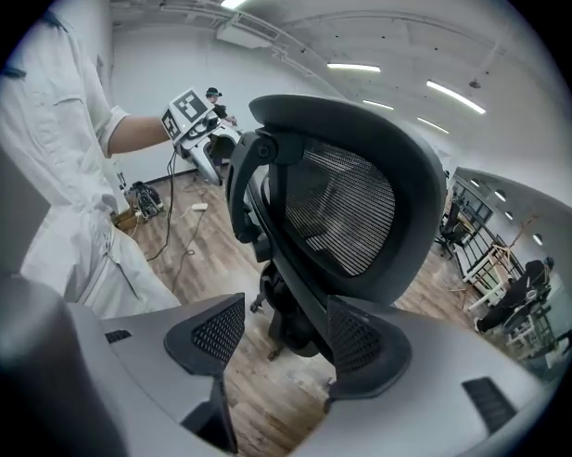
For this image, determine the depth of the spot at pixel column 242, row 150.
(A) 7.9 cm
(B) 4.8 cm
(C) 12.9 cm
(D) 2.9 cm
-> C
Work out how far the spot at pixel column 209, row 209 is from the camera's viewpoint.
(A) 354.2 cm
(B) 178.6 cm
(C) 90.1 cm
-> B
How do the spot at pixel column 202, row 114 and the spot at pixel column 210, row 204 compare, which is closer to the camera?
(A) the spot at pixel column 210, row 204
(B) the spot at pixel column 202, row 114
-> B
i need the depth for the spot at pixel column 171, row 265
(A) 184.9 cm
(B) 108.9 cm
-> B
